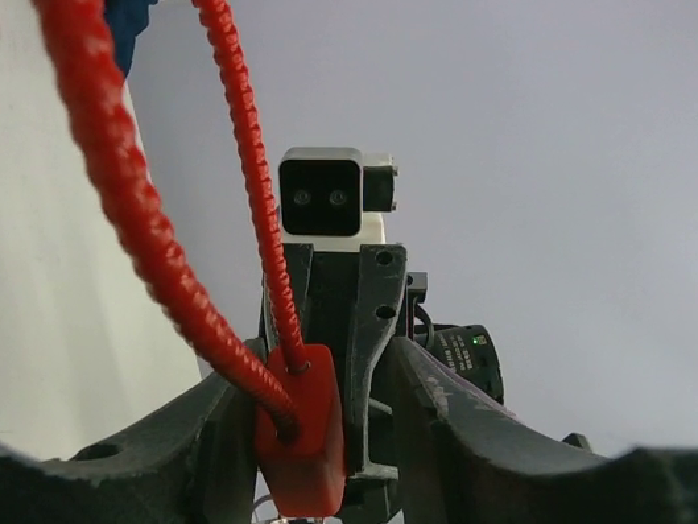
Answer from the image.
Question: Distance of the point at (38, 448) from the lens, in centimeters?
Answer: 36.1 centimeters

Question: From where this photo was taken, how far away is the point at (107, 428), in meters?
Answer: 0.453 meters

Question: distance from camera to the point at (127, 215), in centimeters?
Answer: 4.8 centimeters

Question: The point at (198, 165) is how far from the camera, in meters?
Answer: 0.778 meters

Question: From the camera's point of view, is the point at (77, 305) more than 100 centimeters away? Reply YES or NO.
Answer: NO

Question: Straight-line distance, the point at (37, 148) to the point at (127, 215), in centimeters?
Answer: 49.8 centimeters

